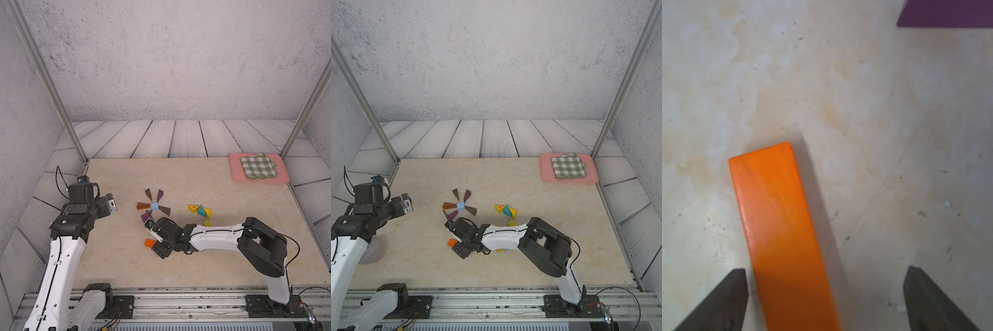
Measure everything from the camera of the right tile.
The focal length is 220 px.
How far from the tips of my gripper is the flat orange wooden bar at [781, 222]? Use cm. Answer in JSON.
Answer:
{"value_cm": 3.1}
